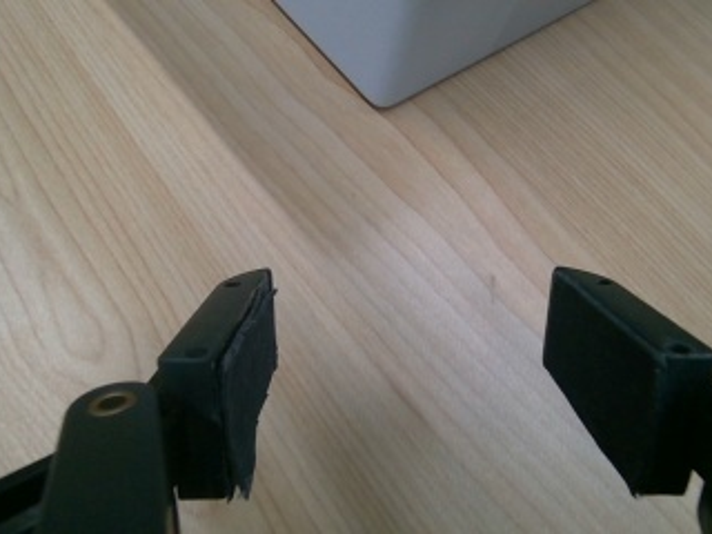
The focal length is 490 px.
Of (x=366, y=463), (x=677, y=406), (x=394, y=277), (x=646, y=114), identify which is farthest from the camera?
(x=646, y=114)

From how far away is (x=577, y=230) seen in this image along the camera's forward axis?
0.548 ft

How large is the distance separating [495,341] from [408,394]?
32 millimetres

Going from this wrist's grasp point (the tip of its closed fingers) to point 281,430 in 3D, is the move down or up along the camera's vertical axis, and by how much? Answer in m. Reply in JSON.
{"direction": "down", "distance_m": 0.037}

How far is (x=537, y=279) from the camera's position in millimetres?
157

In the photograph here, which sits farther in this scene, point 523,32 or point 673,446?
point 523,32

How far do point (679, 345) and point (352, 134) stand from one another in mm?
126

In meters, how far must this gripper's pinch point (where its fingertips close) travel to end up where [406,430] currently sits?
0.044

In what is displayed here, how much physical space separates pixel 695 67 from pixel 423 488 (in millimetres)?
216

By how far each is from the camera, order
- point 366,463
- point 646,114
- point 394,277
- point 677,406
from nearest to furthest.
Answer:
1. point 677,406
2. point 366,463
3. point 394,277
4. point 646,114

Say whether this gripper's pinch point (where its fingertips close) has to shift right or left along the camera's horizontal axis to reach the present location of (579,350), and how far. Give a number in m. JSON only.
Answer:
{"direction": "right", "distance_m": 0.028}

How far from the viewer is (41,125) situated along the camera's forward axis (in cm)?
15.3

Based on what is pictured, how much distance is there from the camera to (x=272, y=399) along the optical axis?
0.432ft

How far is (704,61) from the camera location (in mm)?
213

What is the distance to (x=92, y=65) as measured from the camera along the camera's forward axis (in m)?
0.164

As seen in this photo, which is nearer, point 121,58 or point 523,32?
point 121,58

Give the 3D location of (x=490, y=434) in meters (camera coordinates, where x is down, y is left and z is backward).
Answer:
(0.048, -0.038, -0.136)

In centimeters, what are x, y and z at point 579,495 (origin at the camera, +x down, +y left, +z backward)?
(6.4, -6.3, -13.3)

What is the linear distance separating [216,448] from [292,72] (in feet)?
0.471

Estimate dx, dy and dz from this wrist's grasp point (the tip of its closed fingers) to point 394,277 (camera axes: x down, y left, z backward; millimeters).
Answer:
(-3, 0, -38)

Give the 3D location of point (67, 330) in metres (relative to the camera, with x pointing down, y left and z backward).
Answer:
(0.017, 0.077, -0.131)

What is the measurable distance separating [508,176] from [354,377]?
0.298 ft

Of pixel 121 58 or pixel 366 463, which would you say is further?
pixel 121 58

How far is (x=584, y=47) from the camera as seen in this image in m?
0.204

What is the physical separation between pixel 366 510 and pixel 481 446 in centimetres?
3.6

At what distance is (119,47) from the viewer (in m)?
0.169

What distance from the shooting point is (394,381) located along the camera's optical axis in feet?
0.453
